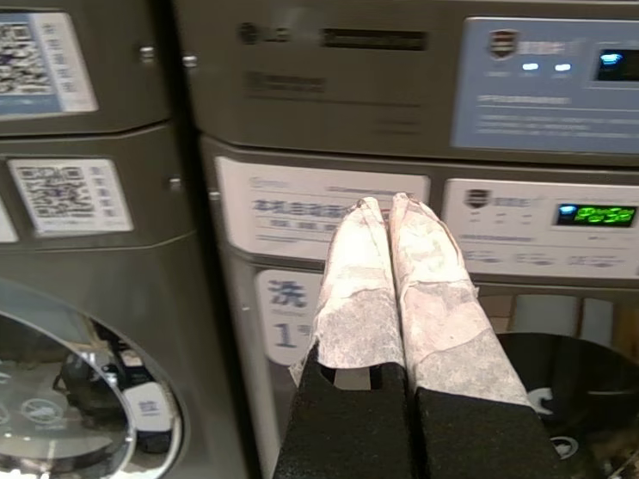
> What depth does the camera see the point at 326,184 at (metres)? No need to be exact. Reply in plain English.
The z-distance from the camera to the point at 326,184 is 0.52 m.
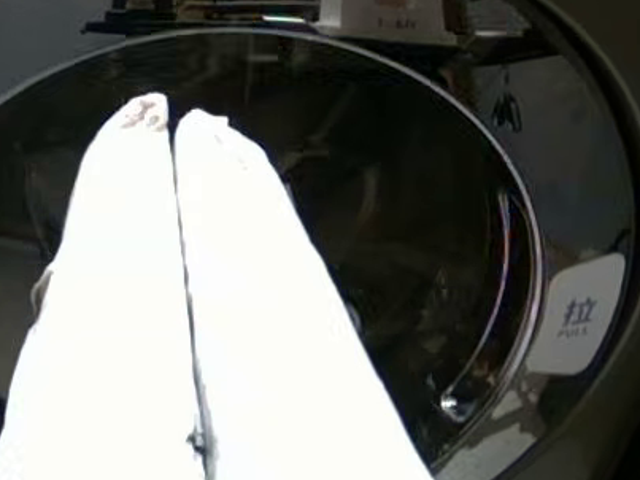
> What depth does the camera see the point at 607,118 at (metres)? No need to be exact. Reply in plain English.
The z-distance from the camera to the point at 607,118 is 0.65 m.
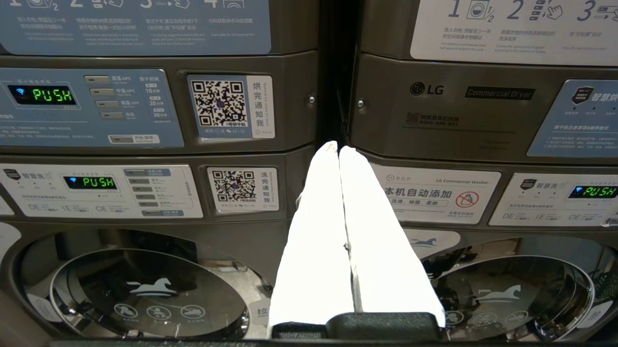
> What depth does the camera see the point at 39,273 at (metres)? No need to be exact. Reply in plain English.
The z-distance from the camera to the point at 39,273 is 0.66 m.
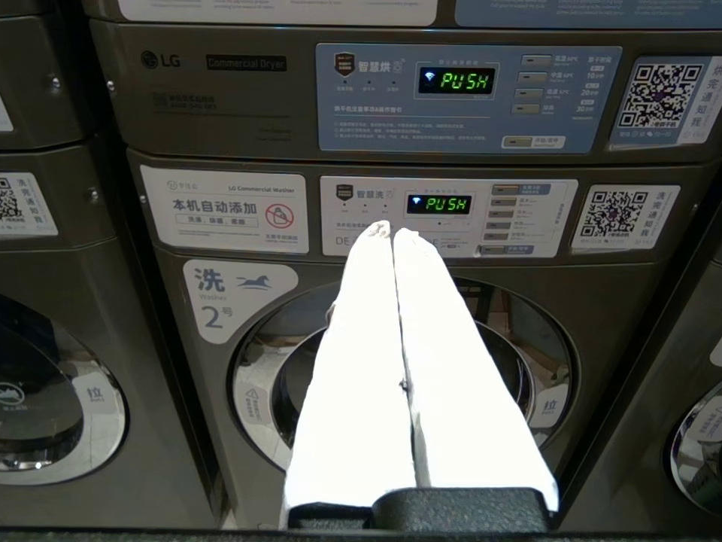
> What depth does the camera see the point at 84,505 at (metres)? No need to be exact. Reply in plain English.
The z-distance from the camera to the point at 84,505 is 1.05 m.
